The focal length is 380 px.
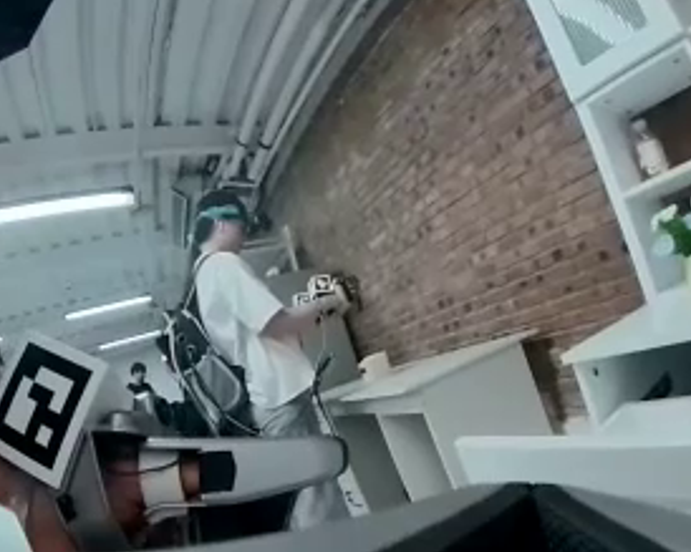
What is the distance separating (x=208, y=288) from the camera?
4.491ft

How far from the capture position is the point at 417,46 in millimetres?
1680

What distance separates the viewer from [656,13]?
501 millimetres

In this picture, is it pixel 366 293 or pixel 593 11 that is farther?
pixel 366 293

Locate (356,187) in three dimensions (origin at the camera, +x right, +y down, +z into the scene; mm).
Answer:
(51, -514, 2313)

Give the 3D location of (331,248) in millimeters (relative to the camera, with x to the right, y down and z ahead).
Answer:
(-97, -188, 2749)

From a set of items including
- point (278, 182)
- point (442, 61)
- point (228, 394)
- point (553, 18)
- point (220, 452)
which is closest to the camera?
point (220, 452)

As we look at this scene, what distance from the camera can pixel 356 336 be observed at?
2650 mm

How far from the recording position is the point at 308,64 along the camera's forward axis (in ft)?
7.231

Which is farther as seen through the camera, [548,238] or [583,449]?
[548,238]

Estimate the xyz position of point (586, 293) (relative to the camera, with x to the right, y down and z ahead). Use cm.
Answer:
(76.8, 5.6, 107.3)

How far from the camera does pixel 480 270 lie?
151.3cm

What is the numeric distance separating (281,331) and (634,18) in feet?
4.418

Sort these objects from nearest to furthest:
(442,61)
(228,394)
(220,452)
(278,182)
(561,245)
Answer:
(220,452)
(561,245)
(228,394)
(442,61)
(278,182)

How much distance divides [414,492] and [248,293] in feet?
2.841

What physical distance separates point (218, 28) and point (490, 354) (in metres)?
2.455

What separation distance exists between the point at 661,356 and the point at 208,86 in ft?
10.356

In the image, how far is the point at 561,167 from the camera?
3.585 feet

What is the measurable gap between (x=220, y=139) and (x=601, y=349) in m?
3.364

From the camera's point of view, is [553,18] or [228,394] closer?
[553,18]

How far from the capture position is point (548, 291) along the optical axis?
121.6cm

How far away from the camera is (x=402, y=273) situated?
2.027 m

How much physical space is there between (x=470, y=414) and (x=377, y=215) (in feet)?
4.409
